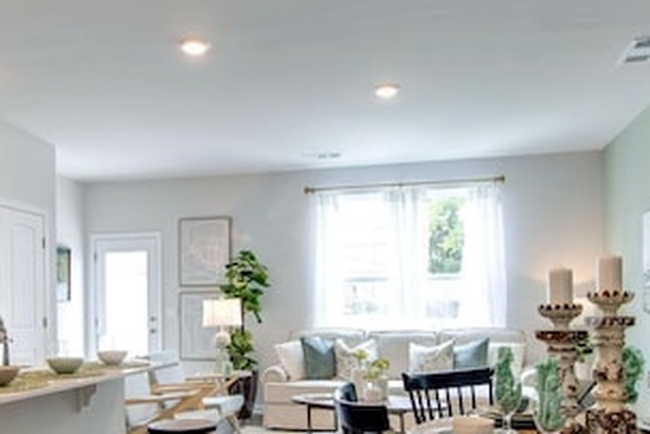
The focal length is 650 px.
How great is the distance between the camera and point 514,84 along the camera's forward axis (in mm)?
4789

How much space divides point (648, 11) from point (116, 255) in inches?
233

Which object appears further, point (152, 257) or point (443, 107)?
point (152, 257)

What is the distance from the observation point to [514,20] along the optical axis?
3747 millimetres

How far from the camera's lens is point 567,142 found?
257 inches

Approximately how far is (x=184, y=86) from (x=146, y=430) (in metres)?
2.36

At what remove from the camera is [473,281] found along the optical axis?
22.9 feet

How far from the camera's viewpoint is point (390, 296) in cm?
707

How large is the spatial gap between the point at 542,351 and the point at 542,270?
831mm

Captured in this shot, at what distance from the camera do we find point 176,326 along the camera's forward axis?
7377 mm

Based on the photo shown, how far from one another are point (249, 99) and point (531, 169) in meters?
3.44

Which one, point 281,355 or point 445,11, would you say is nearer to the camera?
point 445,11

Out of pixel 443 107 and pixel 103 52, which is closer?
pixel 103 52

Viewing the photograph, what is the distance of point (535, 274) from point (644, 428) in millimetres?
4645

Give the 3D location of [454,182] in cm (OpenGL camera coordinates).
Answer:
(133, 32, -707)

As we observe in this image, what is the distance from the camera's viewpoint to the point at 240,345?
6.75 m

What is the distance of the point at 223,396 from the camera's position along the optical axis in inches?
229

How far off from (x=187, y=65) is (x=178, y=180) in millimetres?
3560

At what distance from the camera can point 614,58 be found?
4.40 metres

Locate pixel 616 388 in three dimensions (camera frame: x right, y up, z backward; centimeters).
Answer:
(91, -55, -208)

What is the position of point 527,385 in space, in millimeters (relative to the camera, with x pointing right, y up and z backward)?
(1771, -1518, -5746)

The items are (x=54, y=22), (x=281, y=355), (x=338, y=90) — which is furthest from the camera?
(x=281, y=355)

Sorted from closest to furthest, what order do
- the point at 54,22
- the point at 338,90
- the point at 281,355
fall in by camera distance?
the point at 54,22
the point at 338,90
the point at 281,355
